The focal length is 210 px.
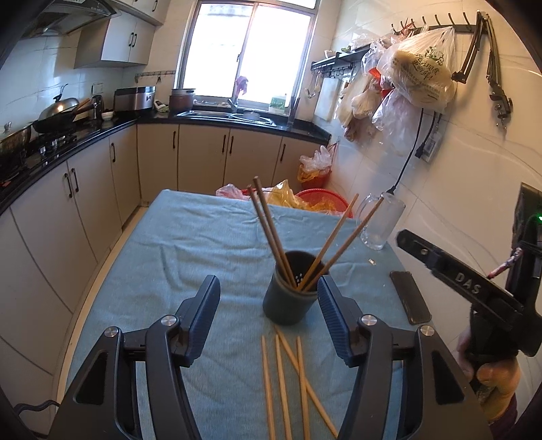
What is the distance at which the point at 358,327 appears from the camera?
77 mm

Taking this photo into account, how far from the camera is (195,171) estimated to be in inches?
57.33

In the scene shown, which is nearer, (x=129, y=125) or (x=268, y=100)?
(x=129, y=125)

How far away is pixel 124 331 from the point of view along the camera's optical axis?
225 mm

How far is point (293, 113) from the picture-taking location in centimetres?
164.8

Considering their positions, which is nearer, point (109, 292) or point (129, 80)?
point (109, 292)

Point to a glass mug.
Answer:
(381, 222)

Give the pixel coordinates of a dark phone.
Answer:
(410,298)

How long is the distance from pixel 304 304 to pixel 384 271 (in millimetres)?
320

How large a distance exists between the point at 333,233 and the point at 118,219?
1.47 m

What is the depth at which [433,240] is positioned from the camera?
0.50m

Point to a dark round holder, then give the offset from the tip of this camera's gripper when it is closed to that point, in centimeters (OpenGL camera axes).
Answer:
(290, 298), offset (2.9, -6.2, -13.5)

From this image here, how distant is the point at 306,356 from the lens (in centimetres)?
27.2

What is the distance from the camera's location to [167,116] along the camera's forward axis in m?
1.26

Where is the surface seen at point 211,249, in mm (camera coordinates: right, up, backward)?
(-118, -50, -416)

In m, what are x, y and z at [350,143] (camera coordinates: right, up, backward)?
(0.471, 0.480, -1.082)

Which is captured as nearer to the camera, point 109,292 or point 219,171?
point 109,292

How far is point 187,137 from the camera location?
129.1 cm

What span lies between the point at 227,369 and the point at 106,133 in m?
1.29

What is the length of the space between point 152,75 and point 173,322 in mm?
2185

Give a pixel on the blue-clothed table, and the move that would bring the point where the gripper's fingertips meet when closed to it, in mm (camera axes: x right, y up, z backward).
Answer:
[190, 244], offset (-164, -4, -280)
